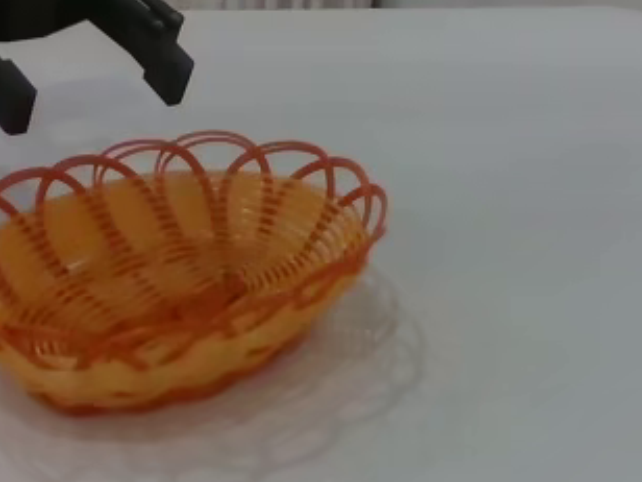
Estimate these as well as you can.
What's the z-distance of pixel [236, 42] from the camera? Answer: 31.4 in
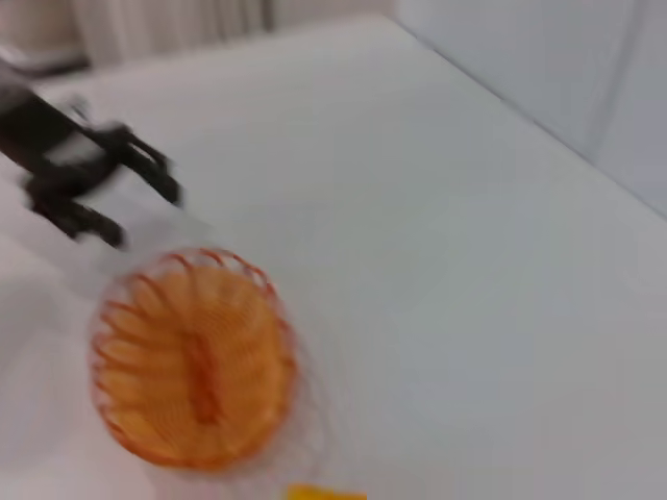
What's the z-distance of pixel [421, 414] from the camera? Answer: 16.4 in
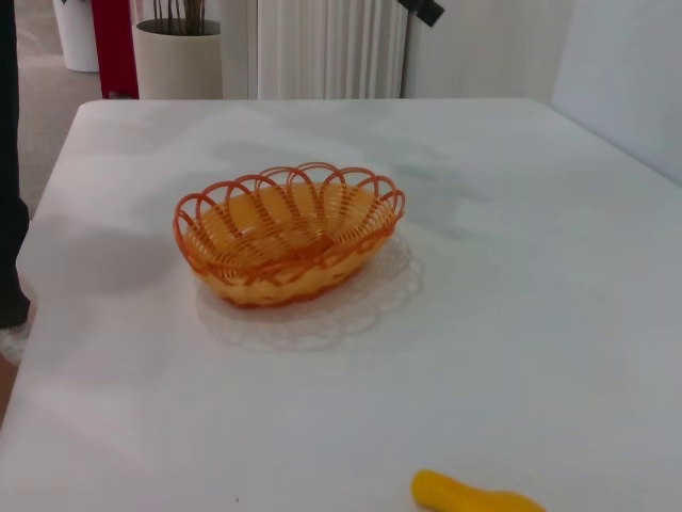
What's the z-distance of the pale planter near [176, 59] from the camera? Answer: 87.6 in
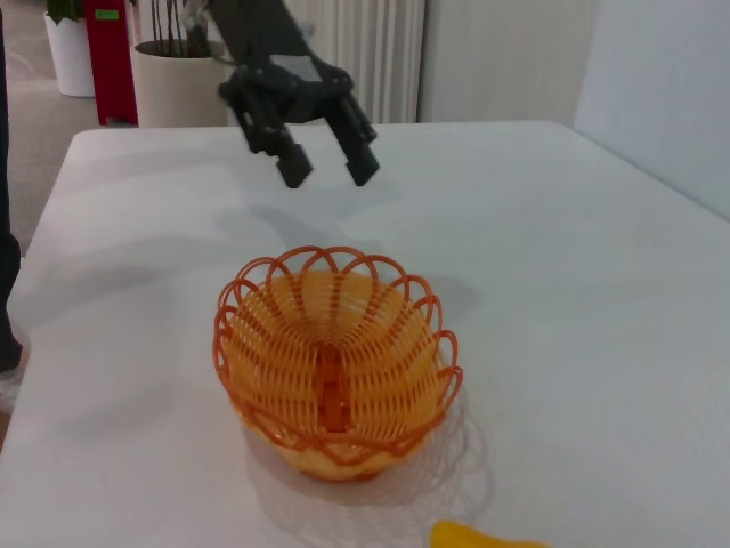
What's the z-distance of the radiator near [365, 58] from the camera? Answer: 70.0 in
